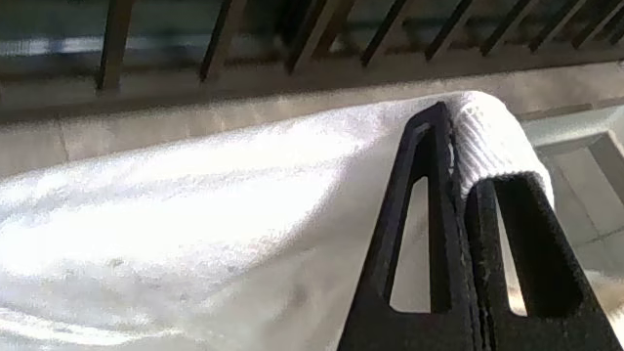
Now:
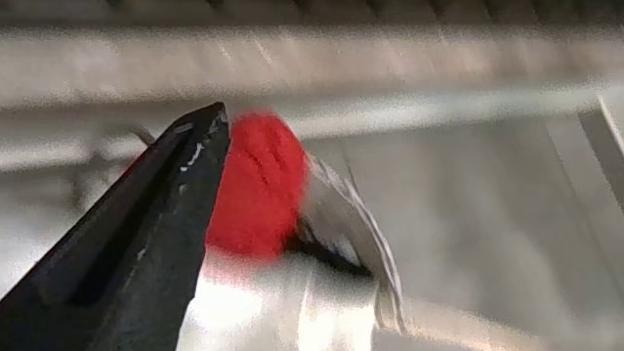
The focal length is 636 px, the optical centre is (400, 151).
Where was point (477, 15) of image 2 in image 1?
[470, 56]
